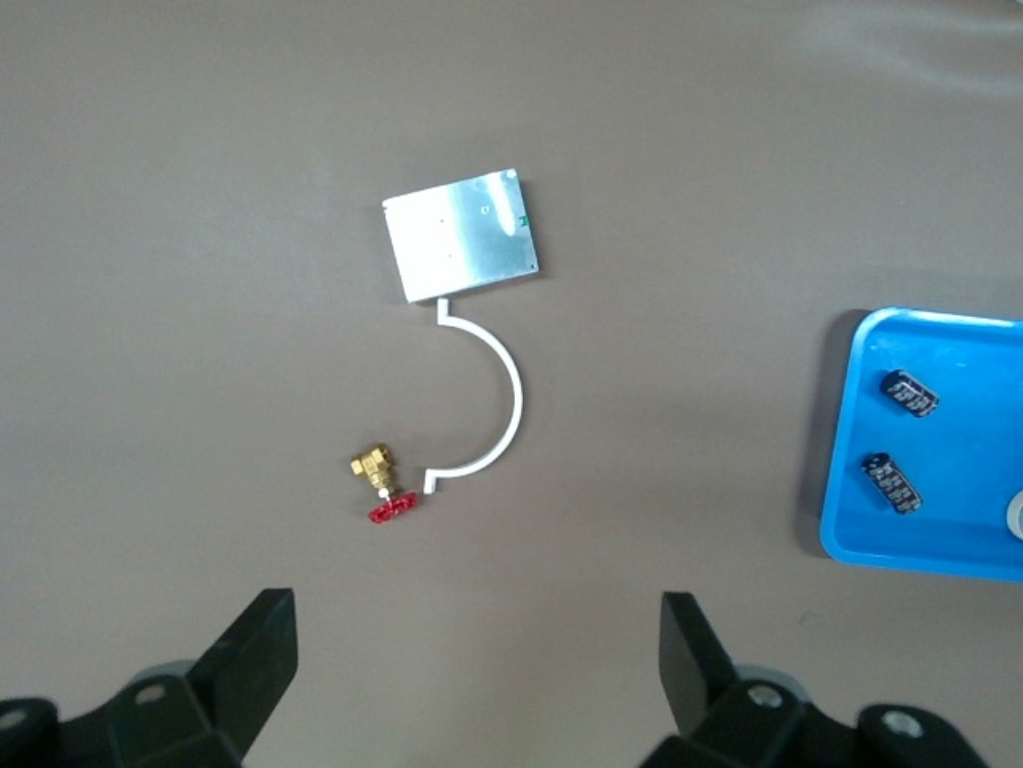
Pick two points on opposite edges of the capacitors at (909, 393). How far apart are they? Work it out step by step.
Physical size ≈ 5.7 cm
Edges: (885, 376), (933, 410)
Size in pixels = √((933 - 885)² + (410 - 376)²) = 59 px
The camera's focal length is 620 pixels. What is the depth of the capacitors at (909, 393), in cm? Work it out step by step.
Distance = focal length · physical size / size in pixels = 620 · 5.7 / 59 = 59.9 cm
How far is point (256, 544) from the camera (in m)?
0.66
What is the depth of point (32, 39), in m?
0.60
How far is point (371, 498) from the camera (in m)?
0.66
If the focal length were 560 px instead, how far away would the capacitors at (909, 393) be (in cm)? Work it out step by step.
Distance = focal length · physical size / size in pixels = 560 · 5.7 / 59 = 54.1 cm
